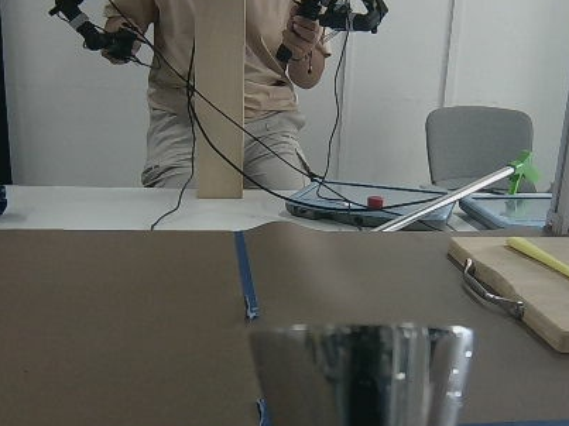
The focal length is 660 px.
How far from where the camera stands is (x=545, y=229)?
759mm

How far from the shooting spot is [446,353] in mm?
120

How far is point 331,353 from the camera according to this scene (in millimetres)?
118

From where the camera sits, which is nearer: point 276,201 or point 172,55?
point 276,201

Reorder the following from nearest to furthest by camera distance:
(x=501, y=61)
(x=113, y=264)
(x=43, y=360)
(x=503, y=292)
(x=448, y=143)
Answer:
(x=43, y=360), (x=503, y=292), (x=113, y=264), (x=448, y=143), (x=501, y=61)

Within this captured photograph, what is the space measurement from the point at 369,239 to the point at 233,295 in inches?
8.74

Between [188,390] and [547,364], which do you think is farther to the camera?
[547,364]

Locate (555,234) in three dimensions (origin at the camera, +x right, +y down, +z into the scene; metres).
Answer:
(0.310, 0.025, 0.738)

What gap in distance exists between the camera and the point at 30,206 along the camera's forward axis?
121.9 centimetres

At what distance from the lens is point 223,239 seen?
0.695 metres

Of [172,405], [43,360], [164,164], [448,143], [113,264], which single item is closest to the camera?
[172,405]

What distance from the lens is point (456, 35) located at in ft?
8.681

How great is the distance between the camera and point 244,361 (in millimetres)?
429

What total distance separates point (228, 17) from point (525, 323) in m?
0.930

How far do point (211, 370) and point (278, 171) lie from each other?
1.242m

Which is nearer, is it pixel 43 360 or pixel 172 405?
pixel 172 405

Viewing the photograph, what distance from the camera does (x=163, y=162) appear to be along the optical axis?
5.386 ft

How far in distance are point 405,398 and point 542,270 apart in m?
0.509

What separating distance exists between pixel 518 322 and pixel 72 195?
3.344ft

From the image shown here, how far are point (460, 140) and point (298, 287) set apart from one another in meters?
1.822

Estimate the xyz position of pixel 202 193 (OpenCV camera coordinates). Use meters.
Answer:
(-0.164, -0.038, 1.328)

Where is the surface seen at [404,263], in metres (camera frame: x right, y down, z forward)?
(0.118, 0.050, 0.642)

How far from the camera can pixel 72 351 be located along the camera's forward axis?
1.429 ft
